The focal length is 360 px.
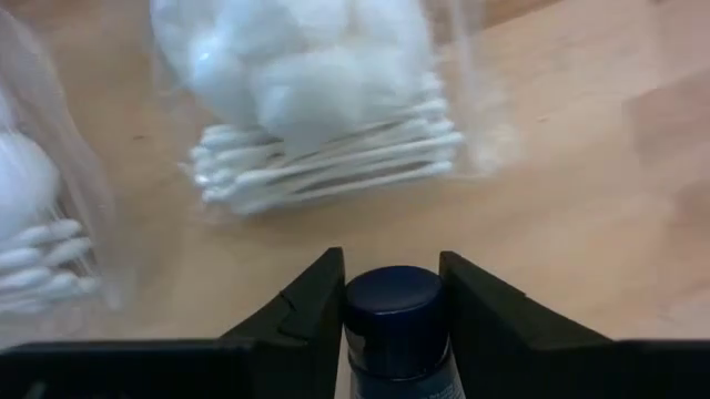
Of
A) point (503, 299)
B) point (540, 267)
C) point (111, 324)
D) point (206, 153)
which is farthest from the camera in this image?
point (540, 267)

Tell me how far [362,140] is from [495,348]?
6.5 cm

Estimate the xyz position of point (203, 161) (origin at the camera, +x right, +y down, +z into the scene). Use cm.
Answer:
(-4.2, -1.2, 9.8)

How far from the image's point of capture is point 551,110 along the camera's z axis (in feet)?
0.44

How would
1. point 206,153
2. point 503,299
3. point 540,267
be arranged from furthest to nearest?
point 540,267, point 206,153, point 503,299

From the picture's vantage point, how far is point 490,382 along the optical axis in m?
0.07

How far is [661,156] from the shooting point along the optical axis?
0.471 ft

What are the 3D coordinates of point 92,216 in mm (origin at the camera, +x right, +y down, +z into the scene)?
(-81, 4, 108)

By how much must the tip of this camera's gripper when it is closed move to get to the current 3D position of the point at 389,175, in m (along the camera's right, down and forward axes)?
(0.000, -0.028, 0.010)

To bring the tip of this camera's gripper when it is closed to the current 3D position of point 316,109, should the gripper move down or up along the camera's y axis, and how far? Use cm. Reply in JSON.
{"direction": "up", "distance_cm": 4.4}

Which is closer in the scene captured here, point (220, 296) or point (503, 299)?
point (503, 299)

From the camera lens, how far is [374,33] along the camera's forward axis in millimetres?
93

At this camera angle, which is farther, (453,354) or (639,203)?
(639,203)

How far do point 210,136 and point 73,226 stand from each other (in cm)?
5.0

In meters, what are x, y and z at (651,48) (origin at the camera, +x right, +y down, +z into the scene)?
(0.113, -0.060, 0.137)

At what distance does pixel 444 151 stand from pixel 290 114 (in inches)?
2.14

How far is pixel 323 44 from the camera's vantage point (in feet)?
0.29

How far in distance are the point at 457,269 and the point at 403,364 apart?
2.7 centimetres

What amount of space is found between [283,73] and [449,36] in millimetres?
67

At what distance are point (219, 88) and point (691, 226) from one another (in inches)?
7.46

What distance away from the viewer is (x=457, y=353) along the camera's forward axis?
0.09 m

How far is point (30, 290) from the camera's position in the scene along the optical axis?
0.10m

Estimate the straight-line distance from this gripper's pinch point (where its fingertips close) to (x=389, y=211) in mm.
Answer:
25

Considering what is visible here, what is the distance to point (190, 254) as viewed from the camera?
0.12m

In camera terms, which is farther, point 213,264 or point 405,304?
point 213,264

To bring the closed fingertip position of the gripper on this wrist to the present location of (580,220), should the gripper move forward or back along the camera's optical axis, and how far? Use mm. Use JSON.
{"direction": "forward", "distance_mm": 32}

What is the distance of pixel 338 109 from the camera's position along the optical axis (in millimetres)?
96
